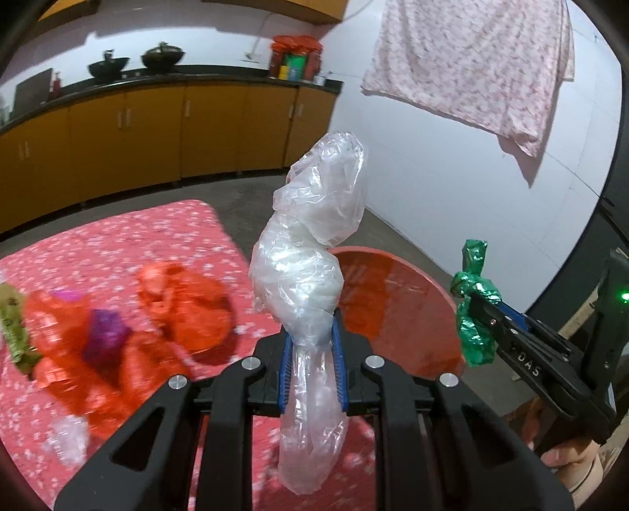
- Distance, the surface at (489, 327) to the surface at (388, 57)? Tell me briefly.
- Looks like 173.9cm.
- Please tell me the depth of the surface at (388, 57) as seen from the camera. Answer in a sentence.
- It's about 115.2cm away.
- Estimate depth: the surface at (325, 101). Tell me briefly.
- Depth: 160.7cm.
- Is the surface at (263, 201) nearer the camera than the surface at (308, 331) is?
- no
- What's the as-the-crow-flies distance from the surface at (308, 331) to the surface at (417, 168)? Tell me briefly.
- Estimated: 147.3cm.
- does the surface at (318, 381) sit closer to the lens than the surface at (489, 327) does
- yes
